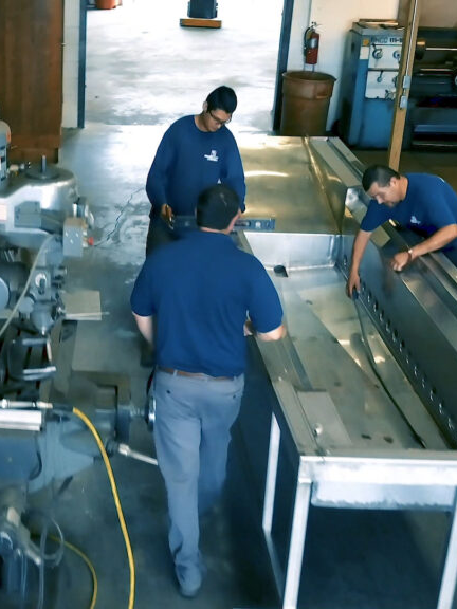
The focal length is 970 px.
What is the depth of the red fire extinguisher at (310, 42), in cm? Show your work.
Endpoints: (312, 23), (310, 65)
Physical span ≈ 37.5 cm
Span in the image = sqrt((312 - 310)^2 + (65 - 23)^2) = 42 px
Depth = focal length * physical span / span in the image = 970 * 37.5 / 42 = 866.1 cm
